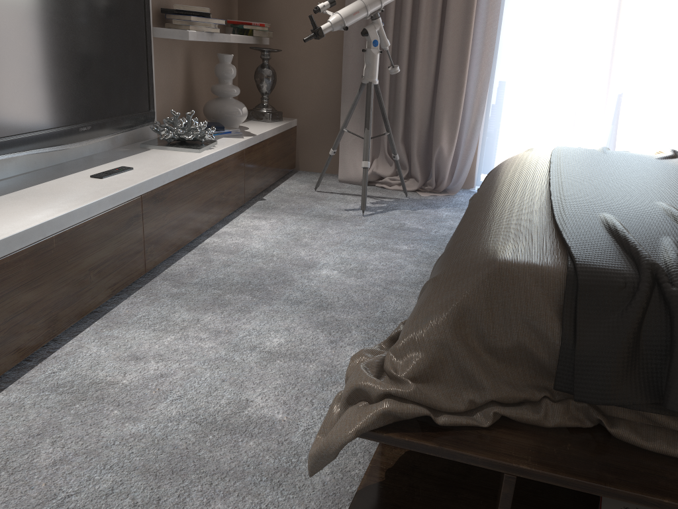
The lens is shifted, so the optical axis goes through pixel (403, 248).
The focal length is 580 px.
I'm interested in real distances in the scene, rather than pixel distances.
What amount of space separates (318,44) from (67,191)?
2.58m

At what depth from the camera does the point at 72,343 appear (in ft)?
5.88

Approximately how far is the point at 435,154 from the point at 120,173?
2215mm

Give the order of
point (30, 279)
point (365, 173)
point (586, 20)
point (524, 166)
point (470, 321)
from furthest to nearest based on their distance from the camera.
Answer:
point (586, 20)
point (365, 173)
point (524, 166)
point (30, 279)
point (470, 321)

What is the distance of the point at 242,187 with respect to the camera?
3.32 m

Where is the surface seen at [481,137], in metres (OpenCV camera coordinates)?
(0.57, -0.81, 4.23)

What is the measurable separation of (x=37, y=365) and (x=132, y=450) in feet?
1.71

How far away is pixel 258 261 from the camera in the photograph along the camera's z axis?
102 inches

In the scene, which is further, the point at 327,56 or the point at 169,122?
the point at 327,56

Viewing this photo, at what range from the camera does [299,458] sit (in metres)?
1.40

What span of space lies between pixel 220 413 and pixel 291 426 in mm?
195

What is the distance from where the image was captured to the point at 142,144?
2.79 metres

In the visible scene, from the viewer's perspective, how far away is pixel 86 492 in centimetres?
124

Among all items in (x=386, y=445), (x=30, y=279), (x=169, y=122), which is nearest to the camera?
(x=386, y=445)

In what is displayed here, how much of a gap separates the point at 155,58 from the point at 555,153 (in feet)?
7.05

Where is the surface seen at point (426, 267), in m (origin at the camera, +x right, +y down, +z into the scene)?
(0.11, 0.09, 2.71)

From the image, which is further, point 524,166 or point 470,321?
point 524,166

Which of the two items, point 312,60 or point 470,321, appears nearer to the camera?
point 470,321

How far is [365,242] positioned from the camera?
2.98m

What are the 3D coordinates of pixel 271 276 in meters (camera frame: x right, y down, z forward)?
(-0.55, 0.11, 2.45)

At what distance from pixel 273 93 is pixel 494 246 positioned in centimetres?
342

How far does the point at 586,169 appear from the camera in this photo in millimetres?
1941

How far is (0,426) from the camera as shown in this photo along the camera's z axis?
1407mm
